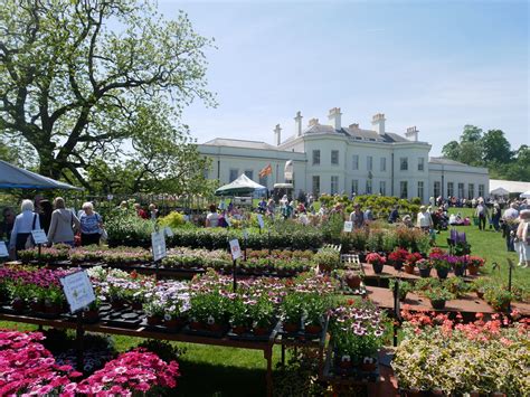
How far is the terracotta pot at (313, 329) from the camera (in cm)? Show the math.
Edge pixels: (305, 329), (322, 329)
True span ≈ 15.6 cm
Span in the image = 322 - 305 = 17 px
Focal length ≈ 390 px
Depth = focal length * true span / span in the image = 390 * 15.6 / 17 = 357.9 cm
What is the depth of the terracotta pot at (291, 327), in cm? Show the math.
Edge pixels: (282, 326), (299, 328)
True span ≈ 15.7 cm
Span in the image = sqrt((299 - 282)^2 + (328 - 326)^2) = 17 px
Depth = focal length * true span / span in the image = 390 * 15.7 / 17 = 360.2 cm
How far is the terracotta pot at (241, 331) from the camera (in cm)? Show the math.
Edge pixels: (232, 330), (248, 330)
True span ≈ 14.8 cm
Span in the image = 248 - 232 = 16 px
Depth = focal length * true span / span in the image = 390 * 14.8 / 16 = 360.8 cm
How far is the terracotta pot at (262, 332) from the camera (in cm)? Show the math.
Edge pixels: (253, 331), (270, 331)
True span ≈ 15.6 cm
Span in the image = 270 - 253 = 17 px
Depth = focal length * true span / span in the image = 390 * 15.6 / 17 = 357.9 cm
